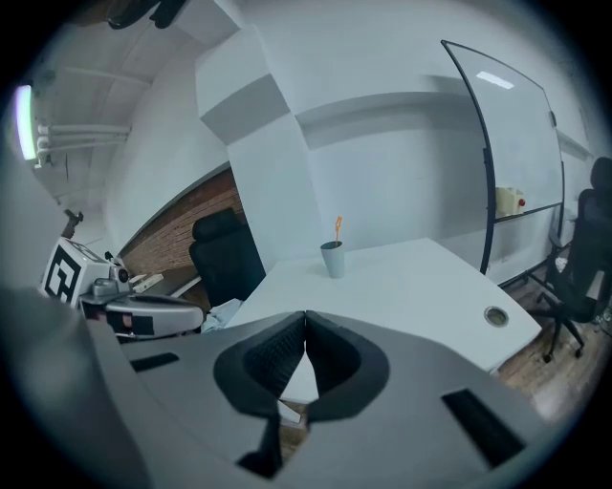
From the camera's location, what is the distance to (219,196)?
3.147 ft

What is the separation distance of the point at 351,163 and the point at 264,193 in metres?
0.488

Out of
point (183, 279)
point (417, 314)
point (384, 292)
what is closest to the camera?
point (417, 314)

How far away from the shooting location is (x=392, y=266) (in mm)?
460

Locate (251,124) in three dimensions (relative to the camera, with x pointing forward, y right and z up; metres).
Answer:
(0.556, -0.264, 0.572)

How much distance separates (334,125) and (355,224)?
573 mm

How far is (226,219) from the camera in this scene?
0.862 meters

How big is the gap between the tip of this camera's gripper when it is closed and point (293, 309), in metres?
0.328

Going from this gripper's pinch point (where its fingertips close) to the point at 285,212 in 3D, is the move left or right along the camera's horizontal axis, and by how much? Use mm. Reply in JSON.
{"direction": "left", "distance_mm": 98}

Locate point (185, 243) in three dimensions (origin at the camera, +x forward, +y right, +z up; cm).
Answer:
(122.3, -123.2, -0.1)

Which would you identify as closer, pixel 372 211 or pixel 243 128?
pixel 243 128

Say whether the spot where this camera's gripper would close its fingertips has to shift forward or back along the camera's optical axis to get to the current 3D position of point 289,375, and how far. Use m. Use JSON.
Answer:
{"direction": "back", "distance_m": 0.031}

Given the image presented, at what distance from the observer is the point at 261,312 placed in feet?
1.362

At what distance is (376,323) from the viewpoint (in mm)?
281

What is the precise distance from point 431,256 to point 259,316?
62.7cm

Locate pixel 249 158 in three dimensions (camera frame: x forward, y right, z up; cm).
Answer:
(64.2, -29.2, 43.1)

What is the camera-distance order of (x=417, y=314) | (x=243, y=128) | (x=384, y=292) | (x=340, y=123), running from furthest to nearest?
(x=340, y=123), (x=243, y=128), (x=384, y=292), (x=417, y=314)

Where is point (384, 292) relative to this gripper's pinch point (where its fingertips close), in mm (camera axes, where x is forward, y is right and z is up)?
(254, 224, -86)

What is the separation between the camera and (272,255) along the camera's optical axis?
800mm

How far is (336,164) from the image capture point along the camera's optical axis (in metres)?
0.725

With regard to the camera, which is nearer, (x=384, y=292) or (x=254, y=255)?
(x=384, y=292)

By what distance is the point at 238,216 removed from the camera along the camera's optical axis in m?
0.962

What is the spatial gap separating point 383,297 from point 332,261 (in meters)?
0.194

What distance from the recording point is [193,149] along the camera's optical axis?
735mm

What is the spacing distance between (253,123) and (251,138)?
0.239ft

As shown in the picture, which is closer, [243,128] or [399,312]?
[399,312]

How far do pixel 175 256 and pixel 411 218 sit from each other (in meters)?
2.258
